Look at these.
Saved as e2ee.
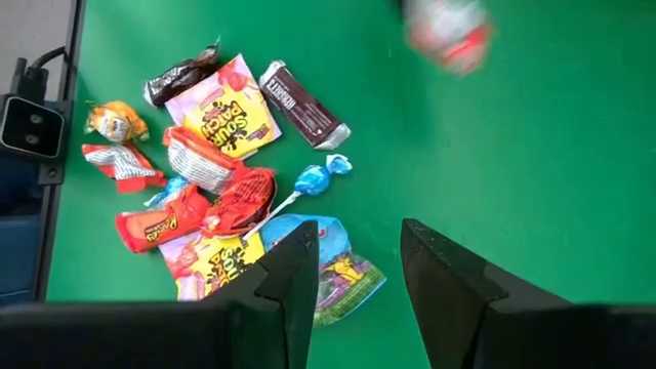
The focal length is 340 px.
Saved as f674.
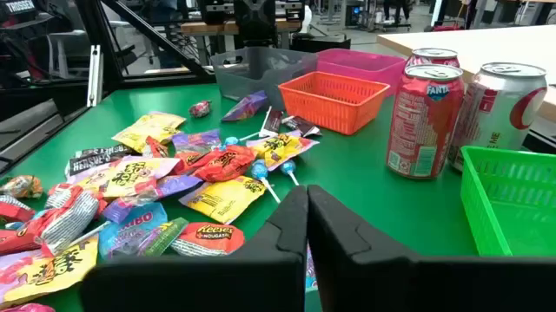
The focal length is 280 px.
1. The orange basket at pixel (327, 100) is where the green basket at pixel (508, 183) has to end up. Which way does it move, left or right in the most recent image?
Left.
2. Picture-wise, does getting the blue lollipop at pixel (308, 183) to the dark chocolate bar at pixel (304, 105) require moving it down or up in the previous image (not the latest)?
Up.
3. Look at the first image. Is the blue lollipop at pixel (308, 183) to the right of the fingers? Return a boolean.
False
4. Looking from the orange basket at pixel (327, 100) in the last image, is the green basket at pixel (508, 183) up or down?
Down.
